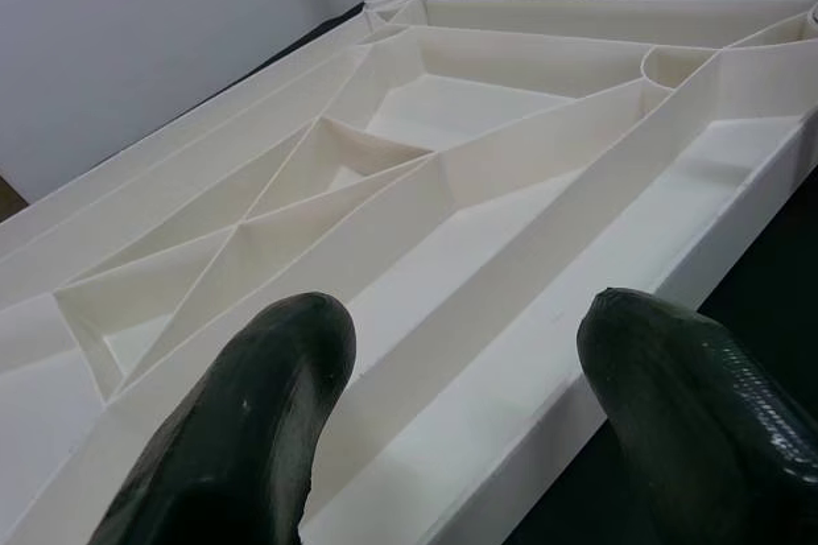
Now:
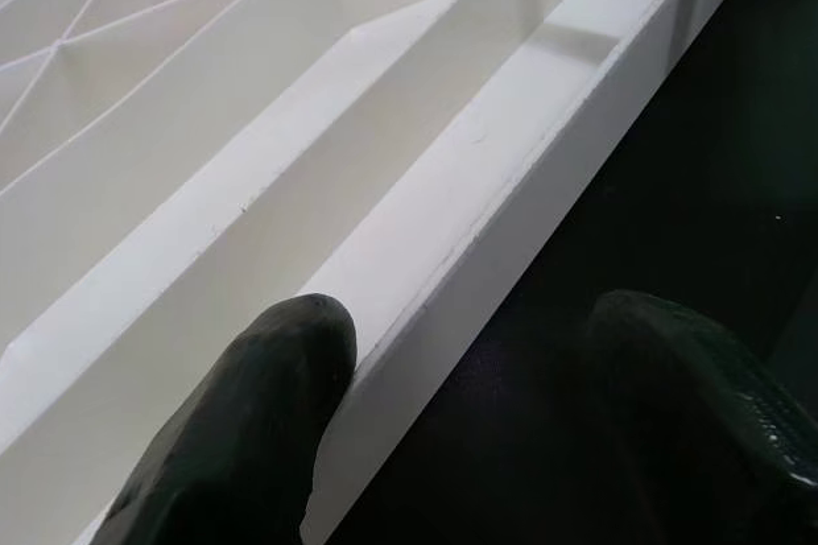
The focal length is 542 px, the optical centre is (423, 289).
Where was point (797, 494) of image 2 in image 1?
on the gripper
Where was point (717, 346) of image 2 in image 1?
on the gripper
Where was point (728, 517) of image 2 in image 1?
on the gripper
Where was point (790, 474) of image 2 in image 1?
on the gripper
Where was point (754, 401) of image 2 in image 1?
on the gripper
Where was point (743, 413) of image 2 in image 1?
on the gripper
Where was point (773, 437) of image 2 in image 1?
on the gripper
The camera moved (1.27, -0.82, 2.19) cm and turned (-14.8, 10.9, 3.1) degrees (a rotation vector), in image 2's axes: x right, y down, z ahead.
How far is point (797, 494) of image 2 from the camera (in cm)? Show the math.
Match in image 1: it moves with the camera, so can't triangulate
Estimated depth ~ 5.5 cm
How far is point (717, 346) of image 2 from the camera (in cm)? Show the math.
Match in image 1: it moves with the camera, so can't triangulate
Estimated depth ~ 6.9 cm
